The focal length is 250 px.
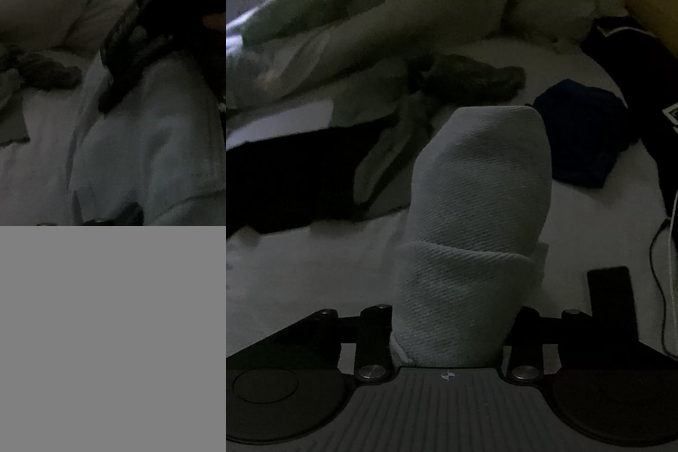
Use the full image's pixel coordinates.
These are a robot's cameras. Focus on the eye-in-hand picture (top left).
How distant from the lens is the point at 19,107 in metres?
0.466

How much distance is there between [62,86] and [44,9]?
0.304 metres

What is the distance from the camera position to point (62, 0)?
78.2 cm

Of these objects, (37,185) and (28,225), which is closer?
(28,225)

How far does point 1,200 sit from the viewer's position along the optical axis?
0.277 meters

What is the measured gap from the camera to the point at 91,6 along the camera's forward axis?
0.872 metres

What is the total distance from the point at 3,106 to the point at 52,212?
0.244 m

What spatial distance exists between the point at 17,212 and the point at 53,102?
1.016 ft

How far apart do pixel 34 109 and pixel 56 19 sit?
43.3 cm

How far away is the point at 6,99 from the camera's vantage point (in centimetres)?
46.6

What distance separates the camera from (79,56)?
0.917m

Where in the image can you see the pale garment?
(156, 135)

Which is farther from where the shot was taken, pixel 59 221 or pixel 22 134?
pixel 22 134

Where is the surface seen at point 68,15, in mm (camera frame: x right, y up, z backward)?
(-169, 336, -834)

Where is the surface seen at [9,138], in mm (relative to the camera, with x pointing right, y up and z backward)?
(-168, -34, -384)

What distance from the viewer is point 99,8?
0.876m

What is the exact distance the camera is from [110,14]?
884 millimetres

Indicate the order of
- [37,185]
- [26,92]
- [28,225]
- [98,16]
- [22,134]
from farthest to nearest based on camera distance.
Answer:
[98,16], [26,92], [22,134], [37,185], [28,225]
